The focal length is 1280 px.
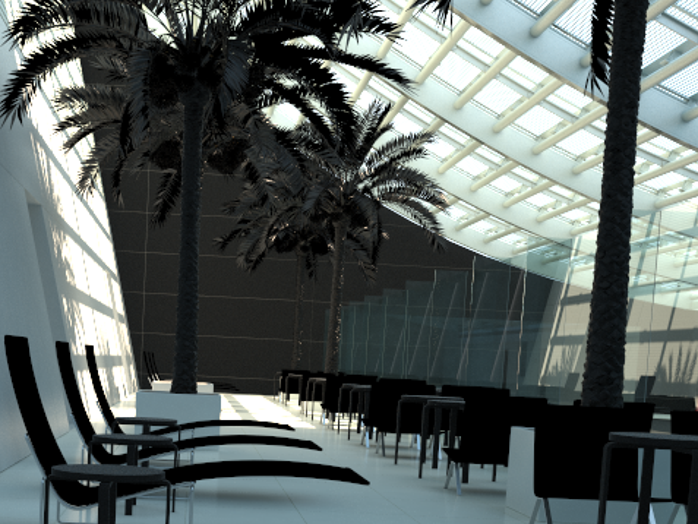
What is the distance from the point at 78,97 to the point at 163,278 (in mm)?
19611

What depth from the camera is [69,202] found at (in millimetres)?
24730

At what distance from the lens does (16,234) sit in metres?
15.3

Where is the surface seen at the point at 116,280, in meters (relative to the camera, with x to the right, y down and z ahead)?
(-6.77, 0.50, 37.36)

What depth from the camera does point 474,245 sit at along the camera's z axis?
4051cm

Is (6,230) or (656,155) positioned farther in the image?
(656,155)

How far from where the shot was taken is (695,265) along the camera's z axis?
456 inches

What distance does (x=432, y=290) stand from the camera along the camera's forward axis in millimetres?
23805

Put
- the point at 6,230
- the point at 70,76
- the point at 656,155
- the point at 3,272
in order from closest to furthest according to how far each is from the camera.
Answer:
the point at 3,272, the point at 6,230, the point at 656,155, the point at 70,76

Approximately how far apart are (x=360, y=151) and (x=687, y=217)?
55.6 ft

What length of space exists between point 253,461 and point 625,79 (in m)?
4.38

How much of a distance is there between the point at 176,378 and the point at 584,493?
7.60 metres

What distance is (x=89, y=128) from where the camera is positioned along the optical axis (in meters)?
21.8

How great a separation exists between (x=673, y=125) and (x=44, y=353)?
11.7 m

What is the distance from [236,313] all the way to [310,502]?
3040 centimetres

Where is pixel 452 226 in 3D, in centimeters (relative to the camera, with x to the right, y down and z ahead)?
(314, -101, 4049)

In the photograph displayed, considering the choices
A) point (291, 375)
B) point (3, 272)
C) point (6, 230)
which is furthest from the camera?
point (291, 375)

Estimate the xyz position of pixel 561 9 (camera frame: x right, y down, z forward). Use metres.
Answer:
(3.13, -3.67, 20.62)

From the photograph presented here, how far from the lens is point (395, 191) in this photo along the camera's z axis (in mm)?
28446

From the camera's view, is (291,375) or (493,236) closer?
(291,375)

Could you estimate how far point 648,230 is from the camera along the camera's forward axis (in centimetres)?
1255

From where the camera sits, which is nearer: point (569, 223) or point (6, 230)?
point (6, 230)

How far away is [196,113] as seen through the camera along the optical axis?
51.0 ft
